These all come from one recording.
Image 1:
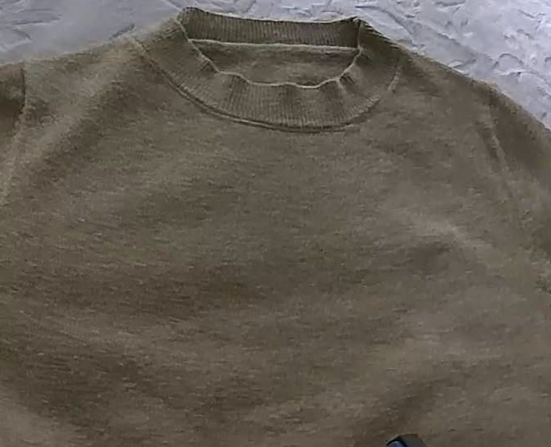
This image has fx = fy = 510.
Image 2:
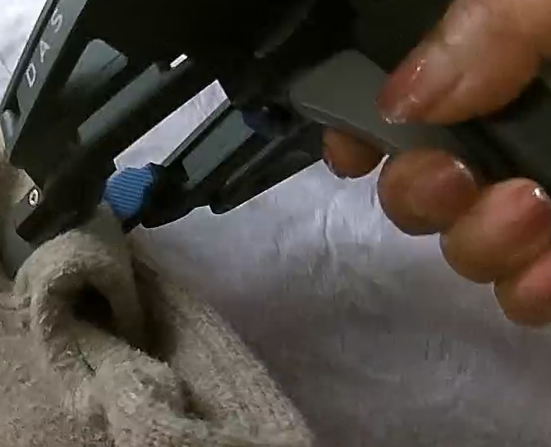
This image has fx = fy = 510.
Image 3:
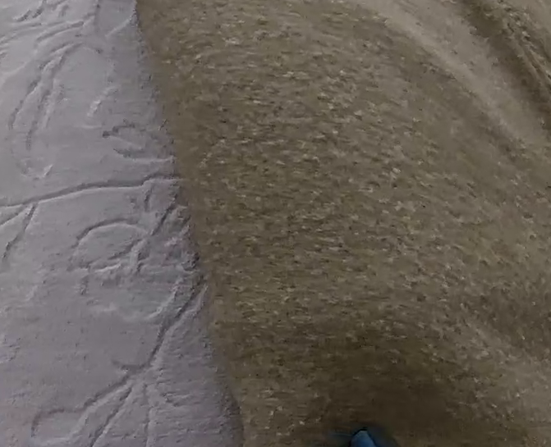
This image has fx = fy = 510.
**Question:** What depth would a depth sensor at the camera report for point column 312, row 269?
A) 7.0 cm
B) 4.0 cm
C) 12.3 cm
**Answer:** C)

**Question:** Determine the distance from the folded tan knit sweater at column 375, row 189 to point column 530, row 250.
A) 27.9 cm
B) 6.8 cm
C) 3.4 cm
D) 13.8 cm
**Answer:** B)

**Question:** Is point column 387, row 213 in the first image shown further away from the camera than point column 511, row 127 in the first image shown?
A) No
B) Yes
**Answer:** A)

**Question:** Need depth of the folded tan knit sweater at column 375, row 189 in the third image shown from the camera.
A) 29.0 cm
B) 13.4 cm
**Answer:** B)

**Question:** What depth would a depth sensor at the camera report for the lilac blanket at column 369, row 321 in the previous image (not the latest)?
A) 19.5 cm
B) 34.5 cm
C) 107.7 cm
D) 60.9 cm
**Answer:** A)

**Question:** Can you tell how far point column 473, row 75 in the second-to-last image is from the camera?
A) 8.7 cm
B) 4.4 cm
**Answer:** A)

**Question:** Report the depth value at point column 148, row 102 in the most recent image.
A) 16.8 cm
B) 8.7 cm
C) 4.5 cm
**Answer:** A)

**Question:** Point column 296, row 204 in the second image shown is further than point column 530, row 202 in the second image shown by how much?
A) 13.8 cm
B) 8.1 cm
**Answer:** A)

